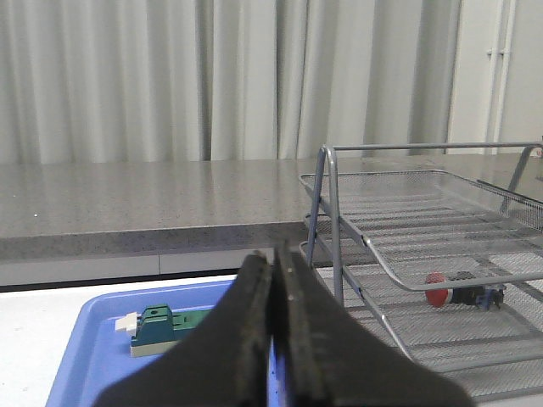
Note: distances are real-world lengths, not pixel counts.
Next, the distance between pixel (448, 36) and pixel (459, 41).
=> 4 centimeters
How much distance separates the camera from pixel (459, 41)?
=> 132 centimeters
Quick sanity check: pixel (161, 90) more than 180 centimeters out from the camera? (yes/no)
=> no
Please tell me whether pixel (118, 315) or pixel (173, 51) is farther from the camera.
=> pixel (173, 51)
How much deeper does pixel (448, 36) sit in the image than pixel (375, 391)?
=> 125 centimeters
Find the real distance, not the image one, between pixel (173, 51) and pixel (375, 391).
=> 117 centimeters
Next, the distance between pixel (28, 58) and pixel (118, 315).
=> 80 centimeters
